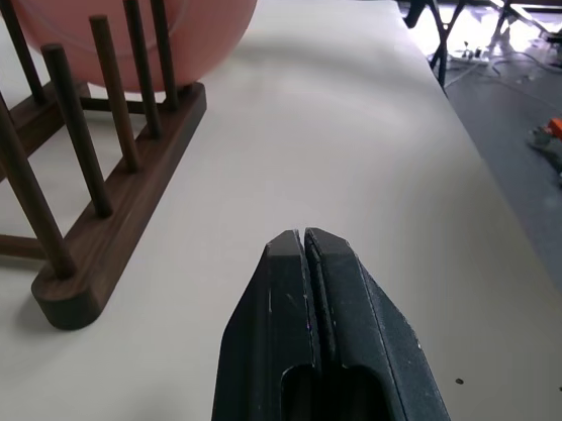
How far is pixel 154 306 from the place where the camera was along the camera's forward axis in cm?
17.4

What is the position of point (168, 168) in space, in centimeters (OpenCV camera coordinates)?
(-7.0, -2.6, 24.4)

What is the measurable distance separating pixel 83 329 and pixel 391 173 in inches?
7.78

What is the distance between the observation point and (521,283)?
193mm

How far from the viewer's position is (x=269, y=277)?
2.93 inches

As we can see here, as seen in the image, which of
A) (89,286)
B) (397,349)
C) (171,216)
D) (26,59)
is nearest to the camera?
(397,349)

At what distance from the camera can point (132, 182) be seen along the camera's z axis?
8.55 inches

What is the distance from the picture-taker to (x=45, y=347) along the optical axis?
0.16 meters

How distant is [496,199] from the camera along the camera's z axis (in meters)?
0.24

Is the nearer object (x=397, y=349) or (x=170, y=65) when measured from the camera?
(x=397, y=349)

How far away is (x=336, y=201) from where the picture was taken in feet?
0.78

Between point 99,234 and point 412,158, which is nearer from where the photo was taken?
point 99,234

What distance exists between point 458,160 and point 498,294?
119 mm

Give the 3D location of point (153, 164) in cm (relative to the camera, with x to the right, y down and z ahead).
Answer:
(-7.5, -2.7, 23.2)

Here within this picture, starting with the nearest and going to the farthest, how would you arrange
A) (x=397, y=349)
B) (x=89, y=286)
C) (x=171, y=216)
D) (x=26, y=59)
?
(x=397, y=349) → (x=89, y=286) → (x=171, y=216) → (x=26, y=59)

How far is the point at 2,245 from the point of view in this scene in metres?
0.18

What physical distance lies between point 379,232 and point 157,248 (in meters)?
0.12

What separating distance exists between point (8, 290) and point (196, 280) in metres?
0.09

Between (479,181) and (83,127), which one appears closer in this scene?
(83,127)

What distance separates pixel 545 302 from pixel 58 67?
0.23 m

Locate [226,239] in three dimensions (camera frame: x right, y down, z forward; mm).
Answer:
(-28, 15, 208)

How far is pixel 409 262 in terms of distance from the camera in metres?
0.20

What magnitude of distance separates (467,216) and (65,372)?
214 mm
